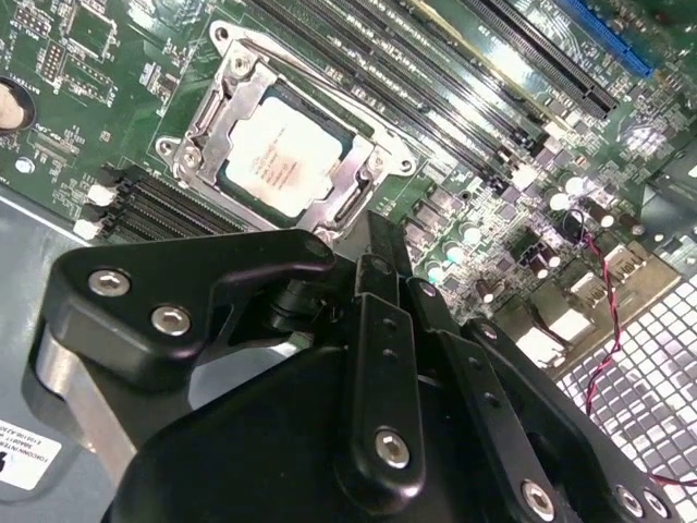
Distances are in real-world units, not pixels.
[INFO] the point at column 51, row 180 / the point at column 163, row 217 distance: 2.2 in.
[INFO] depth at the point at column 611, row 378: 9.9 in.
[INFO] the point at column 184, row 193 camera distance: 8.1 in.
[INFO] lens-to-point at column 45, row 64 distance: 7.2 in.
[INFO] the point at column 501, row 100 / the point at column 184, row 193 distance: 5.9 in.
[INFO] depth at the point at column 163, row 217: 8.3 in.
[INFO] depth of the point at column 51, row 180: 8.1 in.
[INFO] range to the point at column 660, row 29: 6.6 in.
